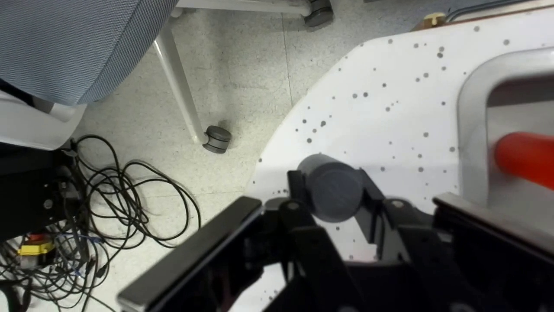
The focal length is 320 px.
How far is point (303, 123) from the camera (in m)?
0.21
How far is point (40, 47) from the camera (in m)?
0.37
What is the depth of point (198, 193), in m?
0.88
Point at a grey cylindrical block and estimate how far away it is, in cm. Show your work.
Pixel: (333, 179)
Endpoints: (309, 193), (361, 177)
Apparent span = sqrt((361 - 309)^2 + (193 - 177)^2) = 54 px
Actual span ≈ 2.5 cm
Distance = focal length * actual span / apparent span = 320 * 2.5 / 54 = 14.8 cm
